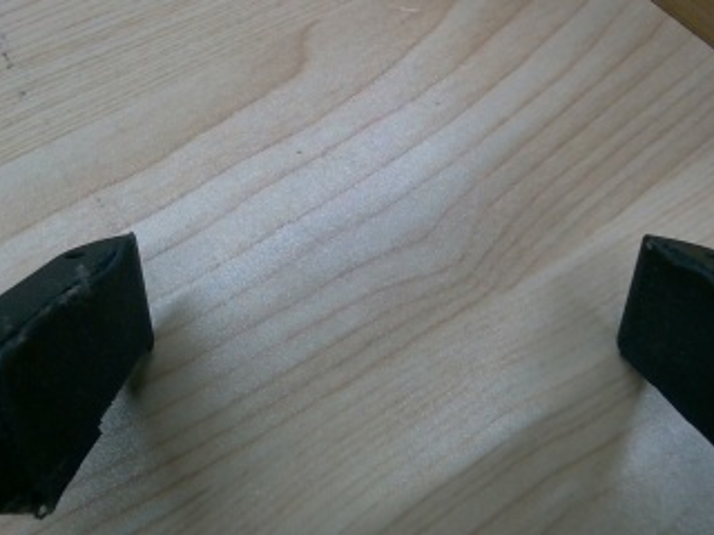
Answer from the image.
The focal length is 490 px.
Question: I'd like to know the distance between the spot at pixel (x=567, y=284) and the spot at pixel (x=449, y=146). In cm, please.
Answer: approx 4.0 cm

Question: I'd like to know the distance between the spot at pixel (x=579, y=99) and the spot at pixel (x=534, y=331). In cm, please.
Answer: approx 6.1 cm

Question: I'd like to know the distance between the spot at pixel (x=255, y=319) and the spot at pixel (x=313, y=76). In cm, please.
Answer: approx 6.3 cm

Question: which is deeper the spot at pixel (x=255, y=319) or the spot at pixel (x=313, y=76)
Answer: The spot at pixel (x=313, y=76) is the more distant one.

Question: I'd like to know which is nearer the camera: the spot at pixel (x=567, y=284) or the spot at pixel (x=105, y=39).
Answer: Closer: the spot at pixel (x=567, y=284)

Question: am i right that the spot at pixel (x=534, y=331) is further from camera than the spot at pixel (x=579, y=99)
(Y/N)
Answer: N

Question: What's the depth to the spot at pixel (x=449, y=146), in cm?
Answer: The depth is 11.2 cm.

